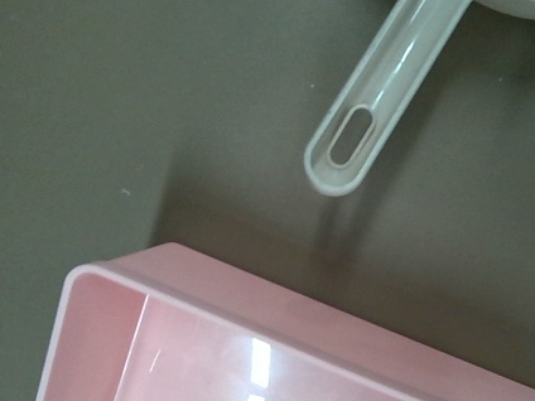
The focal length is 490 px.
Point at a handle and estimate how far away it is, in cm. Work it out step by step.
Pixel: (425, 22)
Edge pixels: (359, 64), (410, 96)
Apparent span = √((410 − 359)² + (96 − 64)²) = 60 px
Real span ≈ 2.9 cm
Distance from the camera = focal length × real span ÷ apparent span = 490 × 2.9 ÷ 60 = 23.7 cm
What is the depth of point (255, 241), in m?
0.34
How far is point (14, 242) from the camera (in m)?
0.35
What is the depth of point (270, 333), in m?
0.26
